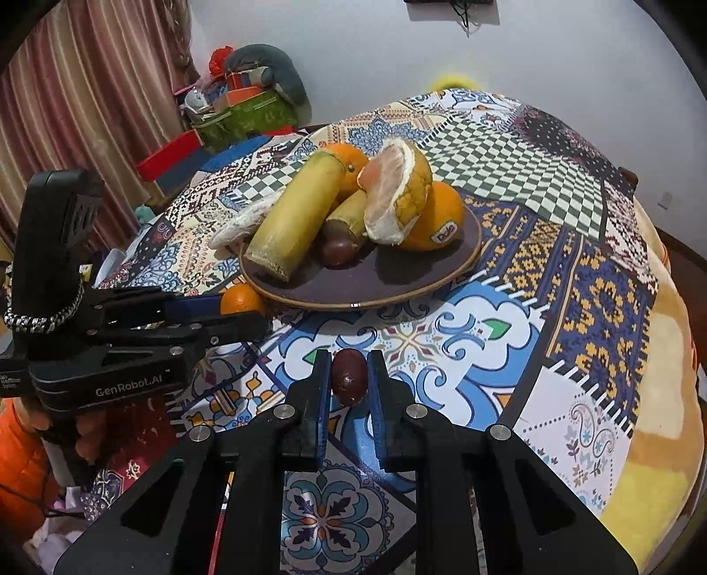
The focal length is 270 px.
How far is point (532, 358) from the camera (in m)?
0.122
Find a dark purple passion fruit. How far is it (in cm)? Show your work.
Location: (349, 376)
Endpoints: (349, 348), (349, 406)
Apparent size = 406 − 348 = 58 px
Real size ≈ 2.6 cm
Distance from the camera = focal length × real size ÷ apparent size = 270 × 2.6 ÷ 58 = 12.1 cm
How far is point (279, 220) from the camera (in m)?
0.171
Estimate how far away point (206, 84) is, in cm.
123.8
